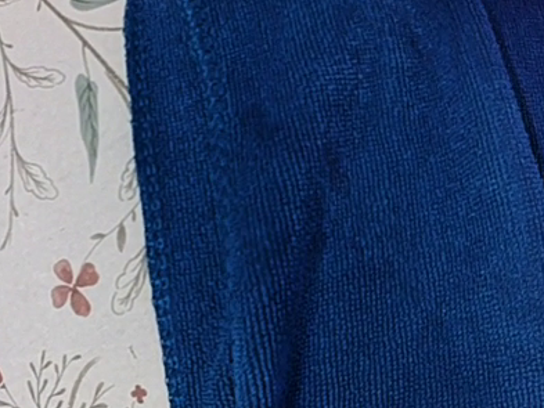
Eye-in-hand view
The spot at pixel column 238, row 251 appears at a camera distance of 100 millimetres.
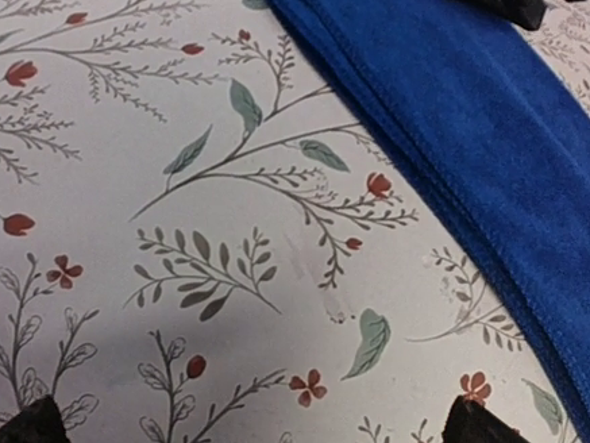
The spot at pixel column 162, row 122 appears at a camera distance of 178 millimetres.
